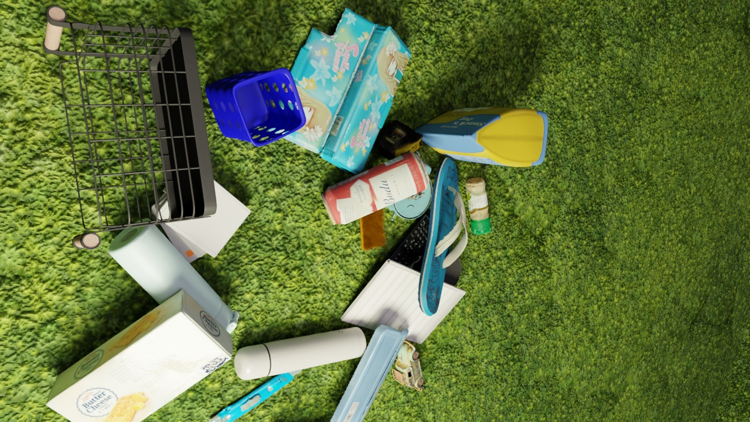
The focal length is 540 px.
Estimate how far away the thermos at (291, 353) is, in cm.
89.0
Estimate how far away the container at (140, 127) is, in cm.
60.4
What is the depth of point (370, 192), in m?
0.834
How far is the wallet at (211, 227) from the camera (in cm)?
75.2
